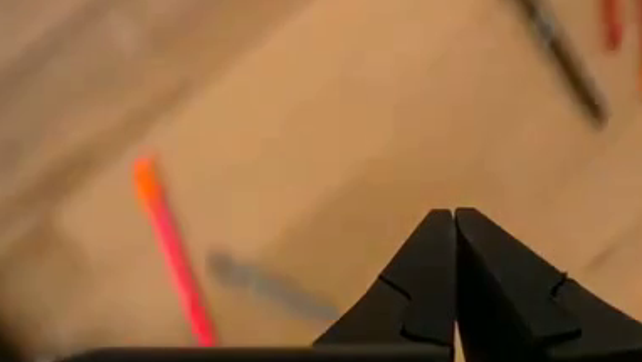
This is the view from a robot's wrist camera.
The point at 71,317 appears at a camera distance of 335 mm.
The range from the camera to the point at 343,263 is 331 mm.
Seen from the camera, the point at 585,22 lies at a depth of 323 mm.
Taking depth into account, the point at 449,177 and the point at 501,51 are 86 mm apart.
